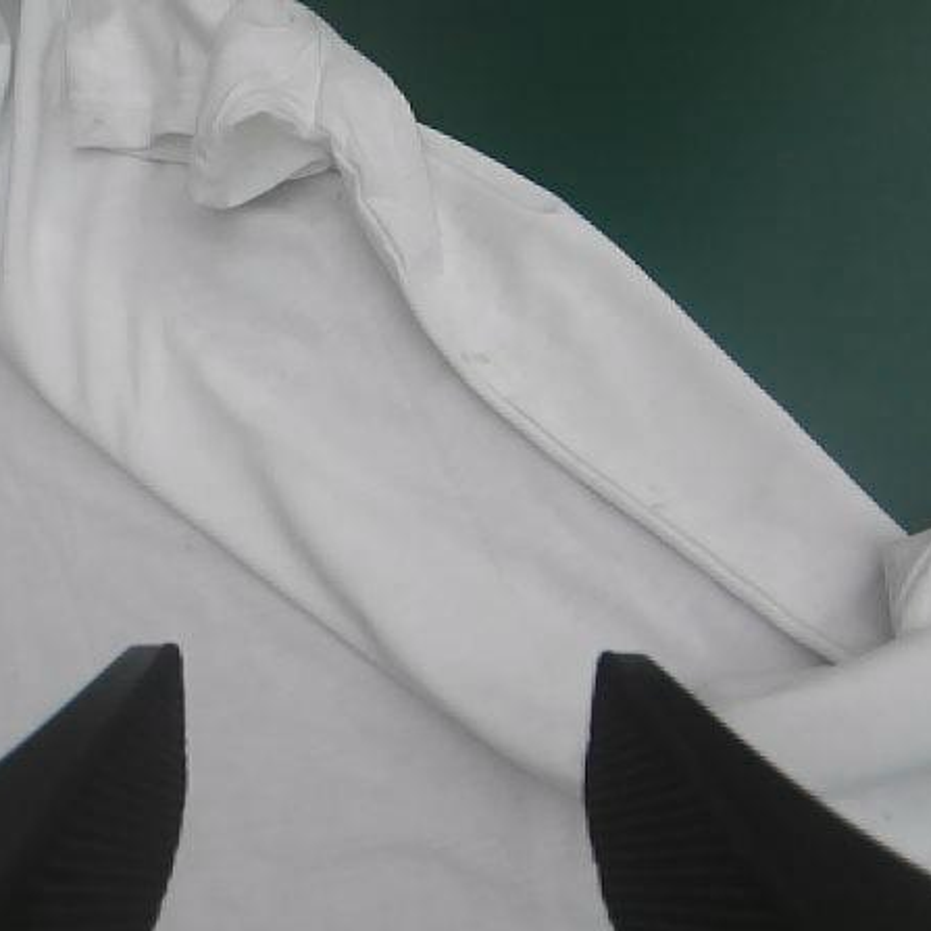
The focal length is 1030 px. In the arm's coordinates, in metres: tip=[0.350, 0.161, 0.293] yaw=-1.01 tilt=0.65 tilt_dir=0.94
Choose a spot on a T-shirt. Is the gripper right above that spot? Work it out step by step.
T-shirt: at (234, 523)
Spot straight below the gripper: (552, 709)
Offset right in the picture ≈ -0.106 m
Offset up in the picture ≈ 0.059 m
Picture right, in the arm's axes = (cos(yaw), sin(yaw)) = (cos(-1.01), sin(-1.01)) = (0.532, -0.847)
Picture up, in the arm's axes = (-sin(yaw), cos(yaw)) = (0.847, 0.532)
Move = offset right × picture right + offset up × picture up = -0.106 × (0.532, -0.847) + 0.059 × (0.847, 0.532) = (-0.006, 0.121) m
Goal = tip + move = (0.350, 0.161) + (-0.006, 0.121) = (0.344, 0.282) m
Length of the move = √((-0.006)² + 0.121²) = 0.121 m
Lined up (within 0.02 m)? 0.121 ≥ 0.02, so no
